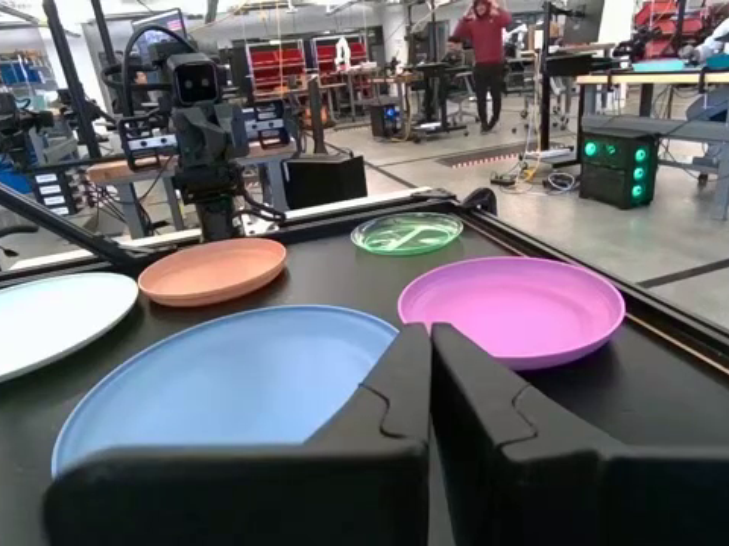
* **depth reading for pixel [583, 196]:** 3.45 m.
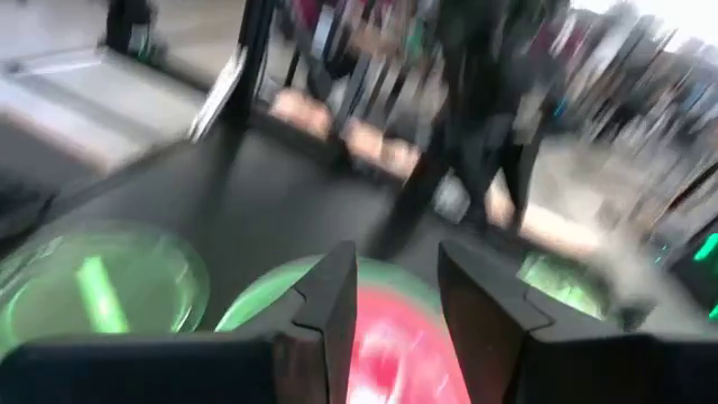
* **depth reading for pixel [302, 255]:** 0.44 m.
